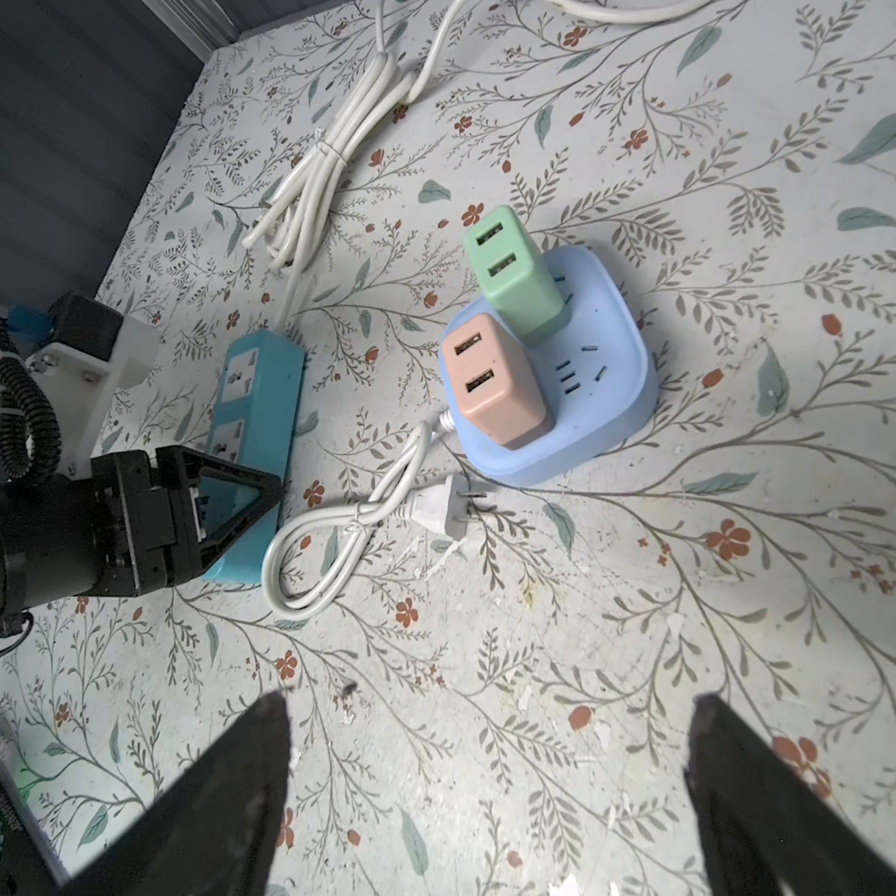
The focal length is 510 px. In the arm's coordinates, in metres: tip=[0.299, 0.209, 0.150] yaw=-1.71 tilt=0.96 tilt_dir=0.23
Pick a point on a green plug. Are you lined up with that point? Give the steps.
Green plug: pixel (518, 287)
Spot straight below the gripper: (639, 689)
Gap right in the picture: about -0.017 m
Gap up in the picture: about 0.143 m
Picture right, in the arm's axes = (cos(yaw), sin(yaw)) = (cos(-1.71), sin(-1.71)) = (-0.139, -0.990)
Picture up, in the arm's axes = (-sin(yaw), cos(yaw)) = (0.990, -0.139)
Move = gap right * picture right + gap up * picture up = -0.017 * (-0.139, -0.990) + 0.143 * (0.990, -0.139) = (0.144, -0.003) m
Target = tip + move = (0.299, 0.209) + (0.144, -0.003) = (0.443, 0.206) m
Distance to move = sqrt(0.144^2 + (-0.003)^2) = 0.144 m
Lined up (within 0.02 m)? 0.144 >= 0.02, so no
